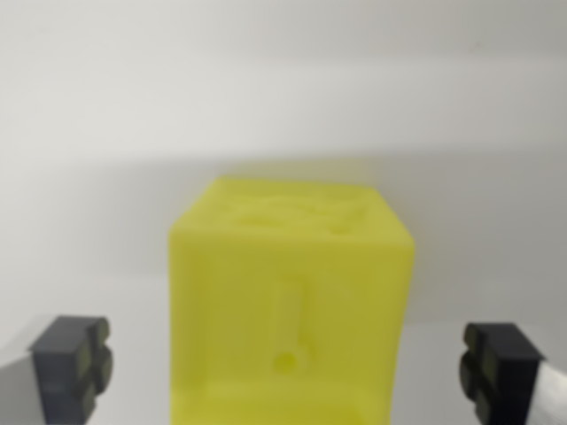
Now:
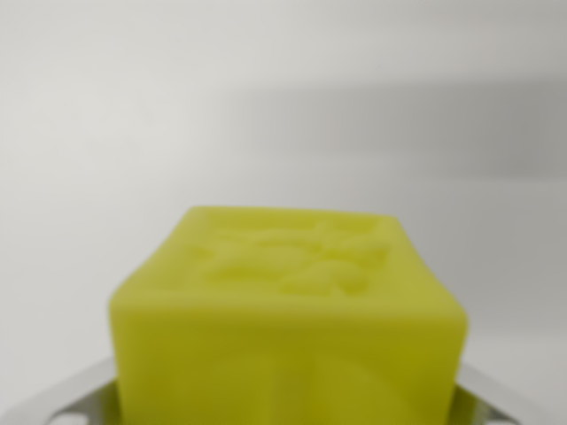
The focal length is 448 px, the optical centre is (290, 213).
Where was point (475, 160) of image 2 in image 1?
out of view
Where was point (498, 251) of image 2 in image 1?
out of view
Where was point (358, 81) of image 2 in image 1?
[431, 80]
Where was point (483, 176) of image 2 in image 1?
out of view
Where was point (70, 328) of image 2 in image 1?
out of view
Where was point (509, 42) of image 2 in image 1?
out of view
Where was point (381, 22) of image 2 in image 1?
out of view
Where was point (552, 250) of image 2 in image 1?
out of view
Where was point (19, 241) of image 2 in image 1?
out of view
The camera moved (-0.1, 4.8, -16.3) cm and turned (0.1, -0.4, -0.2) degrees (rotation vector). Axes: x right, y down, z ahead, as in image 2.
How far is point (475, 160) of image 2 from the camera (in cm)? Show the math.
Match in image 1: out of view, so can't triangulate
Estimated depth ≈ 31.4 cm
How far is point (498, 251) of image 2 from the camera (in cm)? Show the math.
Match in image 1: out of view, so can't triangulate
Estimated depth ≈ 33.2 cm
